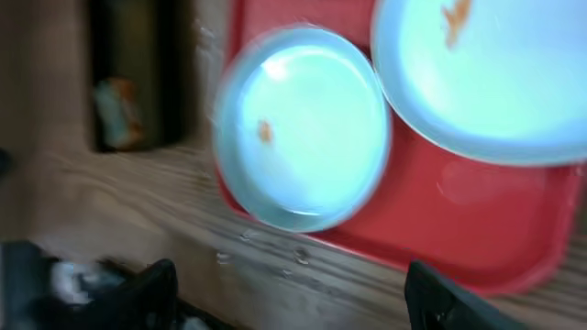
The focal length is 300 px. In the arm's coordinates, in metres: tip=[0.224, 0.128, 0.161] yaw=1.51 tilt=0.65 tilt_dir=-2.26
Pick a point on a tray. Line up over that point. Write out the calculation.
Tray: at (465, 214)
Spot straight below the gripper: (402, 196)
Error right in the picture: about 0.045 m
Error up in the picture: about -0.009 m
Picture right, in the arm's axes = (cos(yaw), sin(yaw)) = (cos(1.51), sin(1.51)) = (0.061, 0.998)
Picture up, in the arm's axes = (-sin(yaw), cos(yaw)) = (-0.998, 0.061)
Move = error right * picture right + error up * picture up = 0.045 * (0.061, 0.998) + (-0.009) * (-0.998, 0.061) = (0.012, 0.044) m
Target = tip + move = (0.224, 0.128) + (0.012, 0.044) = (0.236, 0.172) m
Length of the move = sqrt(0.012^2 + 0.044^2) = 0.046 m
Lined up to begin with (within 0.02 m)? 0.046 >= 0.02, so no
